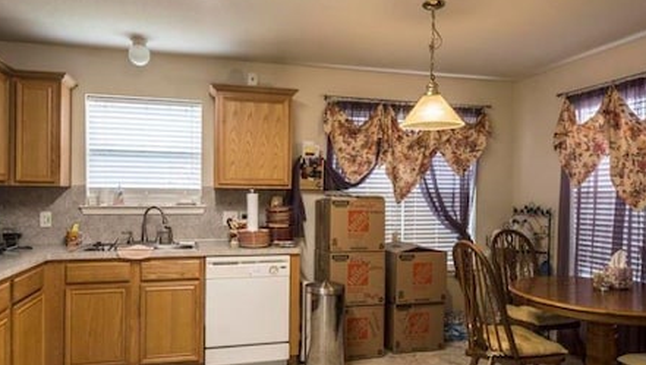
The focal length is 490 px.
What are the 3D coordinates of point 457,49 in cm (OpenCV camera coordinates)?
(104, -103, 382)

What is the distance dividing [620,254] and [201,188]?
3040 mm

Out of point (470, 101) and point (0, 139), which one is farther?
point (470, 101)

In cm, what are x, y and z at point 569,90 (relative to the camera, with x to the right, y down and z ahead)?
(203, -76, 407)

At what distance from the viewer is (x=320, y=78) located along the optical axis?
432cm

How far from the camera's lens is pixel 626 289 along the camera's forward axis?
291 centimetres

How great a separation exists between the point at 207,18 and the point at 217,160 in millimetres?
1065

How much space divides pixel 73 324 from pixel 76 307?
116 mm

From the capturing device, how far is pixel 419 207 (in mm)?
4588

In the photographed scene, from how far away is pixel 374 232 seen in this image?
392 cm

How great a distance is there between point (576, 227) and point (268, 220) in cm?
248

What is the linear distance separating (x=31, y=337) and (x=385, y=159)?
296 centimetres

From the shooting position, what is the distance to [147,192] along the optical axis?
3950mm

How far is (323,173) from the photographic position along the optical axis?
420 cm

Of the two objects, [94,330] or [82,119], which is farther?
[82,119]

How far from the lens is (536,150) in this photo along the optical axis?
4.44m

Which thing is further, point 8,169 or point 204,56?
point 204,56

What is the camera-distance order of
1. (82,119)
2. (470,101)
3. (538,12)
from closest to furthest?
1. (538,12)
2. (82,119)
3. (470,101)

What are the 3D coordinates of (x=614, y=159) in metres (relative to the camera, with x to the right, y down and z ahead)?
(2.08, -0.17, 3.50)

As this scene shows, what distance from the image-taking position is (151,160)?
3968 millimetres

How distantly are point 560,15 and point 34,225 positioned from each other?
3960 mm

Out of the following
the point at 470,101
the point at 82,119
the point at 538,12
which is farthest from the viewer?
the point at 470,101

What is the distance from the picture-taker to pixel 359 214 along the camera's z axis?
3.90 metres
